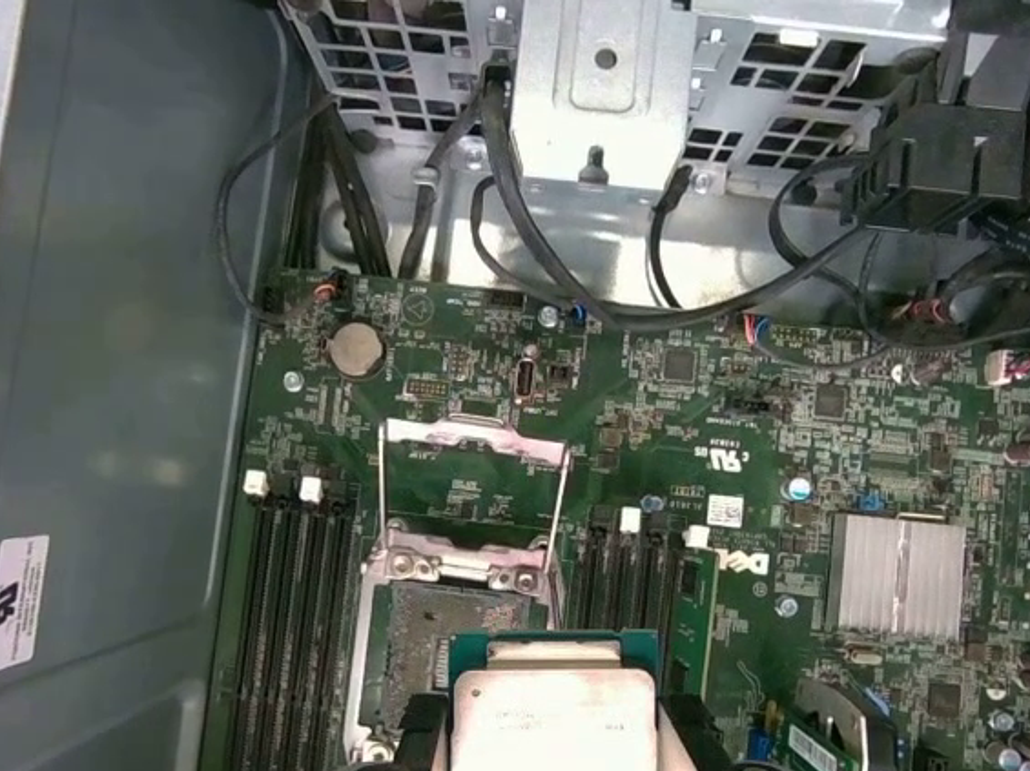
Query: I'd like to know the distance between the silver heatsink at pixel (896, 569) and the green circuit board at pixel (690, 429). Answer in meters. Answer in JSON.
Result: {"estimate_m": 0.089}
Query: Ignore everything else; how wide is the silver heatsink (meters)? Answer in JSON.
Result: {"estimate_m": 0.047}
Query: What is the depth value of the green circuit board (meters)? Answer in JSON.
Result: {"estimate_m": 0.274}
